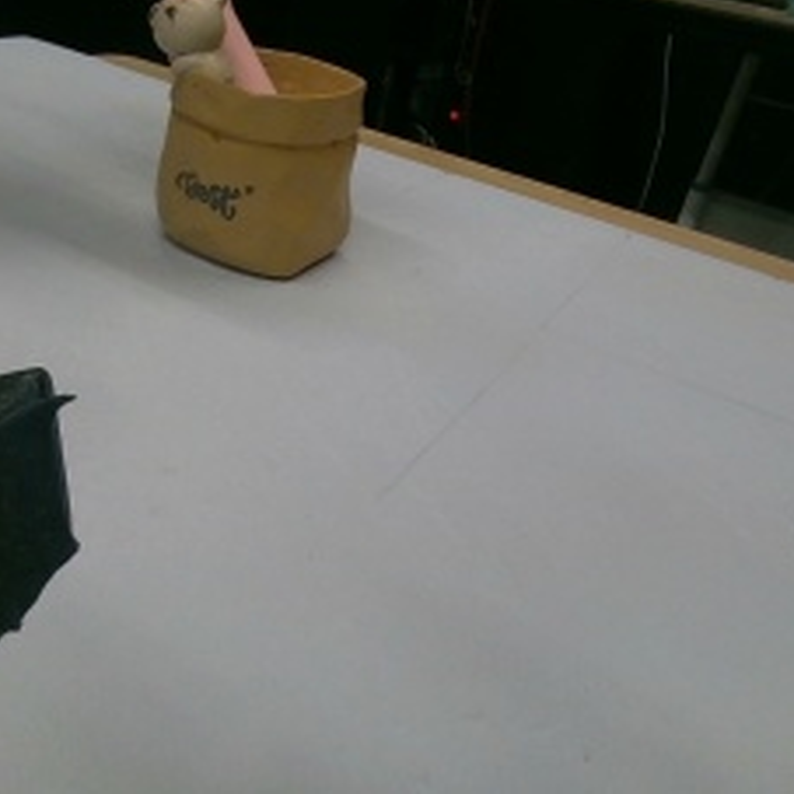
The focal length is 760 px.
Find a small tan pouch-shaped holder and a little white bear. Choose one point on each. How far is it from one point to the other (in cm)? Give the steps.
Small tan pouch-shaped holder: at (257, 148), depth ≈ 28.8 cm
Little white bear: at (187, 15), depth ≈ 28.0 cm
Gap in the image plane ≈ 5.3 cm
Depth gap = 28.8 - 28.0 = 0.8 cm
Straight-line distance = √(gap in the image plane² + depth gap²) = √(5.3² + 0.8²) = 5.4 cm
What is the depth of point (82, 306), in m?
0.282
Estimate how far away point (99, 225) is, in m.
0.341
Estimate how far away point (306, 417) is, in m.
0.243
